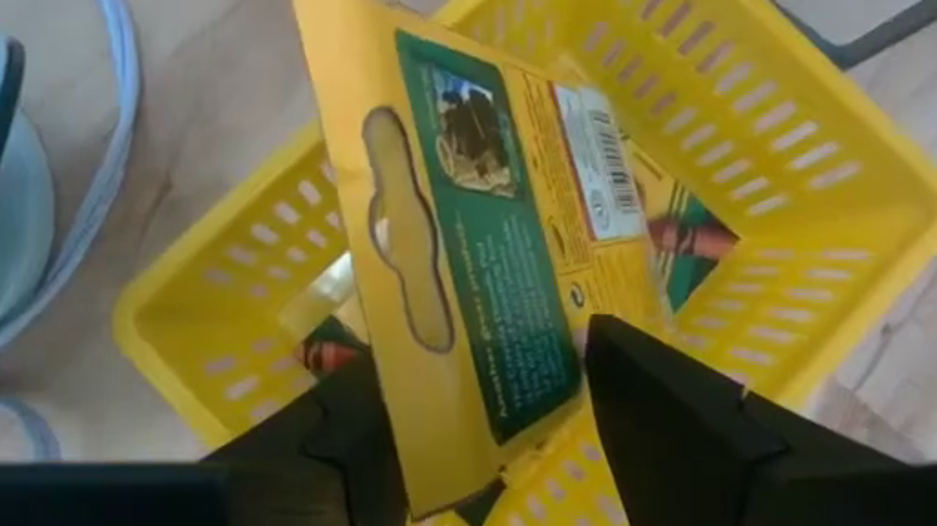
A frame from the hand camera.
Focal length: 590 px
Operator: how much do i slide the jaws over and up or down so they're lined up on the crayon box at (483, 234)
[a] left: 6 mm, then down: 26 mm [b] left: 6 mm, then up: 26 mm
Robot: [b]
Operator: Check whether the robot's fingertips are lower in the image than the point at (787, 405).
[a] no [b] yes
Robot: [a]
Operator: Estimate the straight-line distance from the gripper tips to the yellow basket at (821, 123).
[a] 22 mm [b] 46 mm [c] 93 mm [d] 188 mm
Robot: [c]
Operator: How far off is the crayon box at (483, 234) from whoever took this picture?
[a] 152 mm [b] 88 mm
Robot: [b]
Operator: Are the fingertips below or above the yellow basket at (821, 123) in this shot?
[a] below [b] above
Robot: [a]
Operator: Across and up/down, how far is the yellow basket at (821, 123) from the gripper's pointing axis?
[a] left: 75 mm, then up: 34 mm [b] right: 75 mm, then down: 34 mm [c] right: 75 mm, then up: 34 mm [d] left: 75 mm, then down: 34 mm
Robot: [c]
